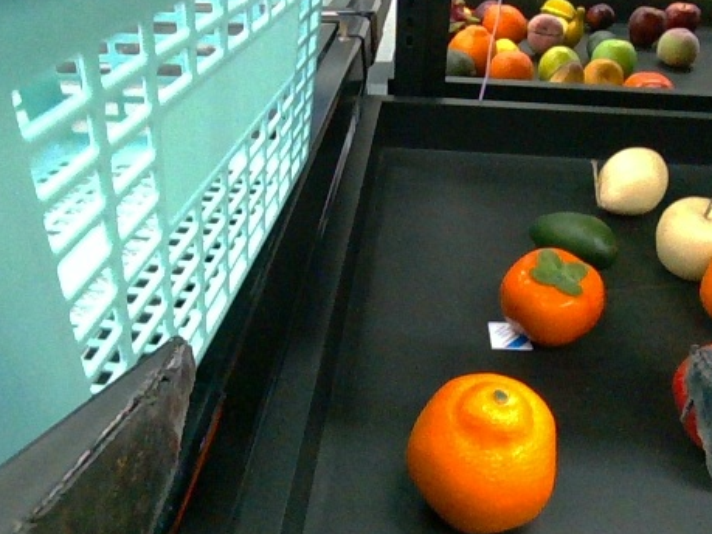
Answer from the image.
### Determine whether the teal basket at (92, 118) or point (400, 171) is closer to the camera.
The teal basket at (92, 118).

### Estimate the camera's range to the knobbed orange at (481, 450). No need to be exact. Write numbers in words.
Thirty-seven centimetres.

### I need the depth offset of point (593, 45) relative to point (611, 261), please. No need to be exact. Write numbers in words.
Forty-one centimetres.

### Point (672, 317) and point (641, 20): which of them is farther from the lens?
Point (641, 20).

